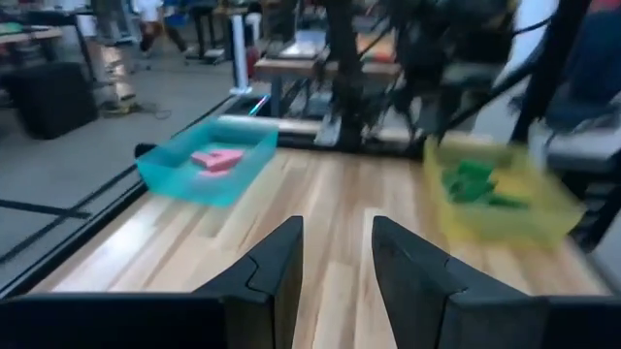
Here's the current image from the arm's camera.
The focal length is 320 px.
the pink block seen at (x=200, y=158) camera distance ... 27 in
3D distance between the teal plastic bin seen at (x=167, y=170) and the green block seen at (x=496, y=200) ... 23 in
